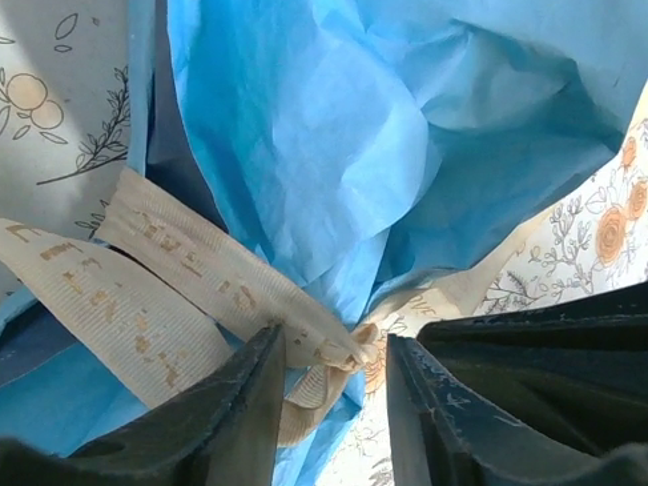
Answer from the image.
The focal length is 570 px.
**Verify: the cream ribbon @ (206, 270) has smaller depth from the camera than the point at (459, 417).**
no

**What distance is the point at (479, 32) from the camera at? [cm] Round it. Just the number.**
14

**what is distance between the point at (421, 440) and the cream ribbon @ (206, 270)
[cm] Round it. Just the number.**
8

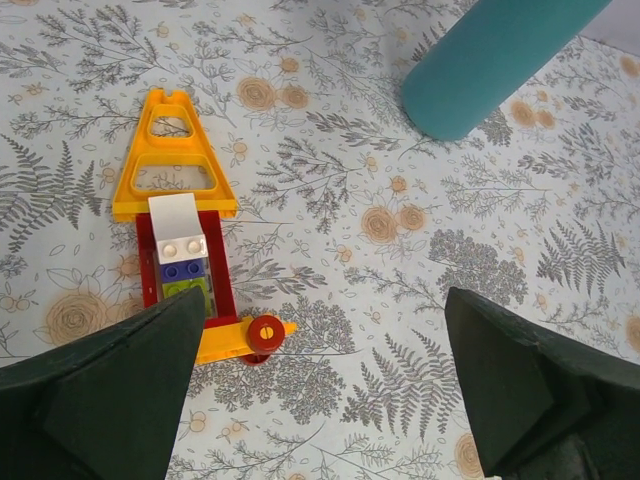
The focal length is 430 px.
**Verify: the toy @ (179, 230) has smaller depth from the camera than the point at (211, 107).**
yes

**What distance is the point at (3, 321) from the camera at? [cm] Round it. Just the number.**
31

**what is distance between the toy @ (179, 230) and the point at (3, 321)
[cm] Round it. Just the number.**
15

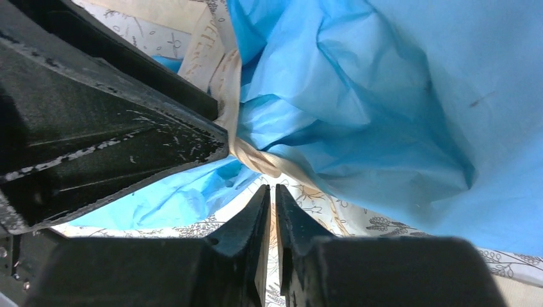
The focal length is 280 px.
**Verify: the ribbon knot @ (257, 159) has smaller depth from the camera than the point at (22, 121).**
no

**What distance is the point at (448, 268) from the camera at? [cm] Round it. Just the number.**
3

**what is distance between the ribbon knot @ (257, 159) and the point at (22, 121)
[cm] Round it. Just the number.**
10

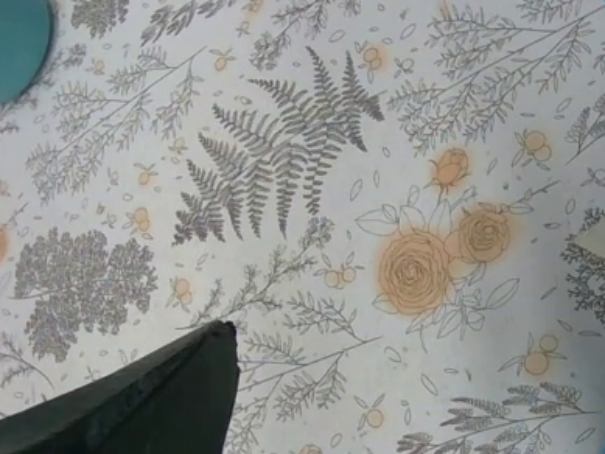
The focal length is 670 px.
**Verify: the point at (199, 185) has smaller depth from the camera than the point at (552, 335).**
no

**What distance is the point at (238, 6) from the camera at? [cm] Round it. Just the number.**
43

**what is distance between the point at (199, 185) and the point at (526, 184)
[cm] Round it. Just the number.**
20

